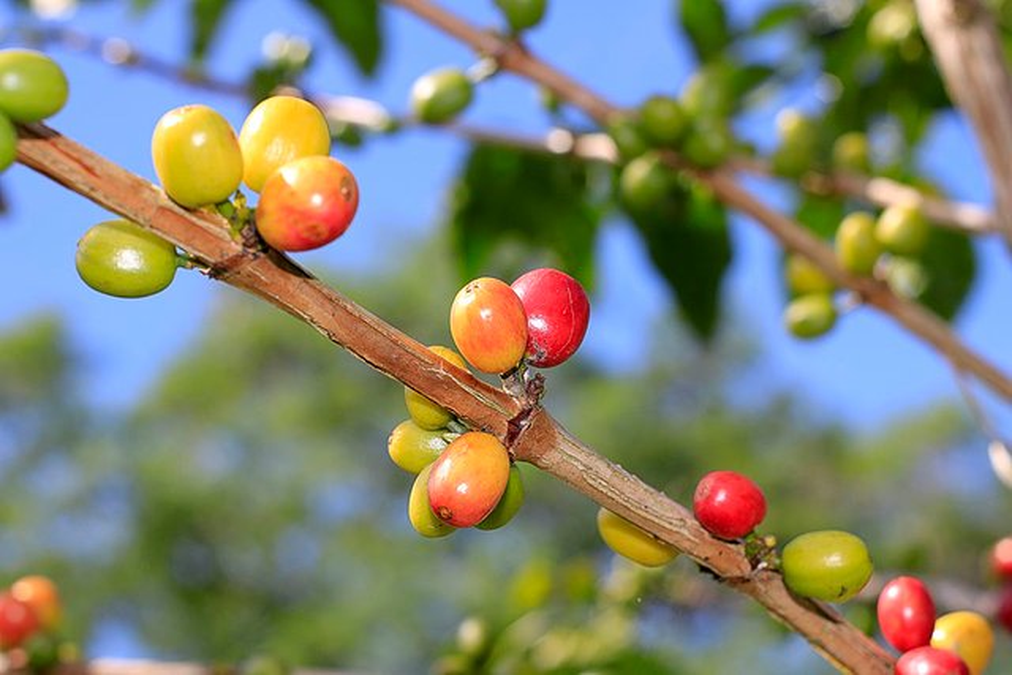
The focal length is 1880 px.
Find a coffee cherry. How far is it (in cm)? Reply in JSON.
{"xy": [125, 260], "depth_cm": 26.3}
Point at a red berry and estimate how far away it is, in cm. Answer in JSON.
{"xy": [552, 315], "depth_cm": 27.7}
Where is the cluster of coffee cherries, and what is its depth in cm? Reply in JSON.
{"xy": [219, 177], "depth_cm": 25.7}
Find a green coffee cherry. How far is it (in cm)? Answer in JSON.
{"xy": [857, 244], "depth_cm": 48.1}
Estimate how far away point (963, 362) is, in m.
0.455
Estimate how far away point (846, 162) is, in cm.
58.2
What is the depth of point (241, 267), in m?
0.255
